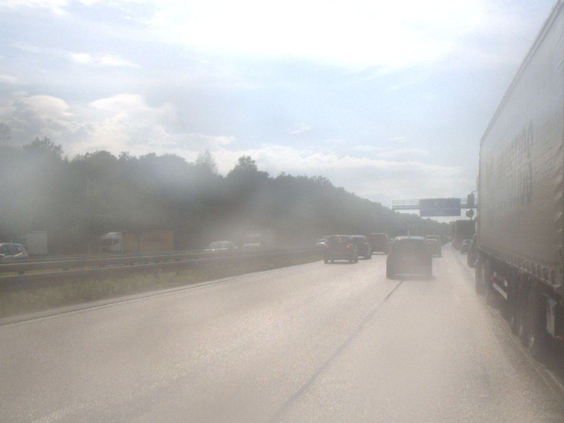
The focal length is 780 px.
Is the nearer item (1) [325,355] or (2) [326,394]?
(2) [326,394]

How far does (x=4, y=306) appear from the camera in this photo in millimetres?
15284

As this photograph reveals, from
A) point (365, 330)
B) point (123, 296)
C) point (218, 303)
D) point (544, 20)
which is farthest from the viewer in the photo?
point (123, 296)

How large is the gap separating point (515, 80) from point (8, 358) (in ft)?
22.4

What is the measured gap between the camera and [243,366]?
9447 mm

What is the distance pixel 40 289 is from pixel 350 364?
9908 mm

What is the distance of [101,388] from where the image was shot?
8061mm

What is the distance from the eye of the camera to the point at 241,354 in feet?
33.3

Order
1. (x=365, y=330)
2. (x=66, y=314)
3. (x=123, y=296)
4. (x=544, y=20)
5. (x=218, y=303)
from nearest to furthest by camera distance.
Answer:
1. (x=544, y=20)
2. (x=365, y=330)
3. (x=66, y=314)
4. (x=218, y=303)
5. (x=123, y=296)

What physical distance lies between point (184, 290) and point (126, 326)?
879 centimetres

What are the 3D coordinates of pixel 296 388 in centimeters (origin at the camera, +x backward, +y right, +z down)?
(-777, 15, 169)

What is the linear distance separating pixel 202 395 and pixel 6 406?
1.76 meters

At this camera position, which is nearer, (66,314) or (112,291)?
(66,314)

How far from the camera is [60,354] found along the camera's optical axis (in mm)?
10450

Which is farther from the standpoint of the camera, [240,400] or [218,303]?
[218,303]

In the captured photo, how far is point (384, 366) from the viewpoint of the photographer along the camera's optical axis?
9046 mm

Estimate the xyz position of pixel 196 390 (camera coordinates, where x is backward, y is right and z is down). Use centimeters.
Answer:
(-767, -83, 166)

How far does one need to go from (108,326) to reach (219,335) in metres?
2.31

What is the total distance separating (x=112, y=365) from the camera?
30.6 ft

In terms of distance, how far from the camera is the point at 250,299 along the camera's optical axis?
18.7m

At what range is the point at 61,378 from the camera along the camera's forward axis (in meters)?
8.46

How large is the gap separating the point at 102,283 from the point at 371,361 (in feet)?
37.8

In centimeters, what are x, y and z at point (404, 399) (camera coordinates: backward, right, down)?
(-721, 114, 169)
